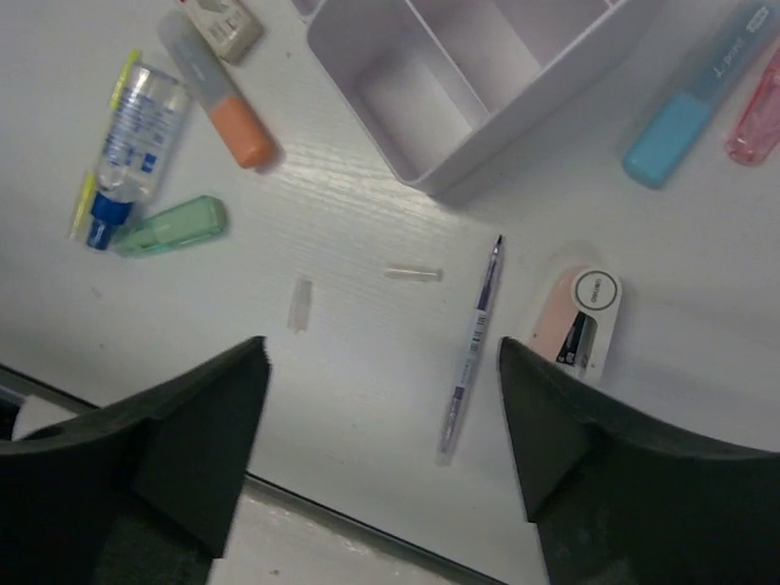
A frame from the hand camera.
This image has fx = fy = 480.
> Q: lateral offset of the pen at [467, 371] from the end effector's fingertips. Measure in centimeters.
right: 4.6 centimetres
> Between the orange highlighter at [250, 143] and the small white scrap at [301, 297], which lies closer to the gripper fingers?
the small white scrap
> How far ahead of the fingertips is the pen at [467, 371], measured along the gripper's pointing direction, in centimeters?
6.9 centimetres
